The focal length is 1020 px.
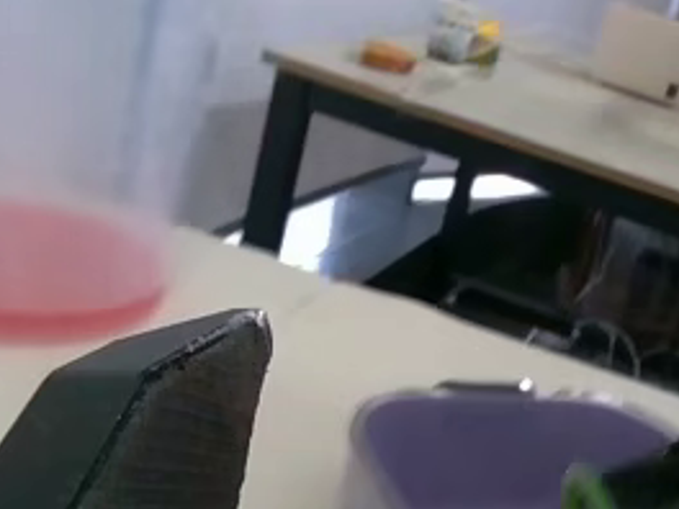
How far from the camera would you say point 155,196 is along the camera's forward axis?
575mm

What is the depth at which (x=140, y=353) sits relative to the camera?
0.084m

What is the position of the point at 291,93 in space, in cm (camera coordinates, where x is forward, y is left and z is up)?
(145.5, 5.9, 22.1)

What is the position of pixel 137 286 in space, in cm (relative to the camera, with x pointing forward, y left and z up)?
(59.4, 10.9, -1.9)

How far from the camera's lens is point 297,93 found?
145.3 centimetres

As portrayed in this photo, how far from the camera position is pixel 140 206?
56.7 cm

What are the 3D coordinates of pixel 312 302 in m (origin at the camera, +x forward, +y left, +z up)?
(0.671, 0.014, -0.032)

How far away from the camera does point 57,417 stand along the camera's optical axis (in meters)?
0.075

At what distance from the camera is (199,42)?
0.549 meters

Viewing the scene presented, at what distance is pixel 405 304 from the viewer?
0.705 meters

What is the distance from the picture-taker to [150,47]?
20.49 inches

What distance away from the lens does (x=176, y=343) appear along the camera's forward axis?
0.287 ft
